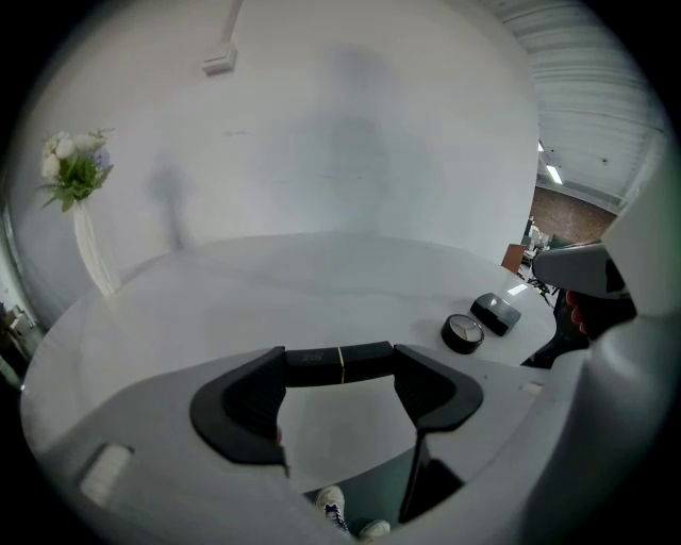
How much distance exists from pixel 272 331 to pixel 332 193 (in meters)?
0.44

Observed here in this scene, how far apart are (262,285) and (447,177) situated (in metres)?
0.75

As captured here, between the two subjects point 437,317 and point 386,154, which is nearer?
point 437,317

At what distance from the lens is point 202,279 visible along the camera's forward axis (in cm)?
24.6

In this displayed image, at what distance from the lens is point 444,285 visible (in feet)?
0.87

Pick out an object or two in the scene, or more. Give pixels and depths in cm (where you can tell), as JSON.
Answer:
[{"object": "round compact", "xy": [465, 332], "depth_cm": 14.7}, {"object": "black tube", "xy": [338, 363], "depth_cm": 9.8}, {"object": "square case", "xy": [495, 311]}]

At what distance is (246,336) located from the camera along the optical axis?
15.7 centimetres

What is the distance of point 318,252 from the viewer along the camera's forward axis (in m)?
0.37

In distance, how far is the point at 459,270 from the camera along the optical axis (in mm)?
324

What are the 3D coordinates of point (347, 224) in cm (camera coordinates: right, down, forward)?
(2.8, -16.2, 52.8)

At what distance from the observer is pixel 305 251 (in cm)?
37.1

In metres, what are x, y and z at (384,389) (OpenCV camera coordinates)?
(0.039, 0.102, 0.118)

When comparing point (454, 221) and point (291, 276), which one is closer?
point (291, 276)

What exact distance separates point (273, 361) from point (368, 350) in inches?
2.48

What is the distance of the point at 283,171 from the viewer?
408mm

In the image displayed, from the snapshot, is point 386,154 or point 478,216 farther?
point 478,216

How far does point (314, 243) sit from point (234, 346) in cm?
32.5

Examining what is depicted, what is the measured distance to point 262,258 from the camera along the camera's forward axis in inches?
13.17
